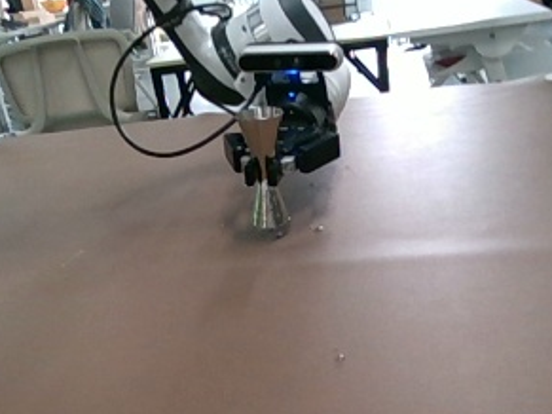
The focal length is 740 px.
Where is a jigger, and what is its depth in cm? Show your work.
Location: (258, 120)
Edges: (259, 107), (268, 232)
Apparent span = √((268 − 259)² + (232 − 107)²) = 125 px
Physical span ≈ 13.1 cm
Distance from the camera = focal length × physical span / apparent span = 740 × 13.1 / 125 = 77.6 cm
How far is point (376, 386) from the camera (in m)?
0.499
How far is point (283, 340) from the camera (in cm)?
57.5
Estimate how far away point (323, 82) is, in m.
0.837
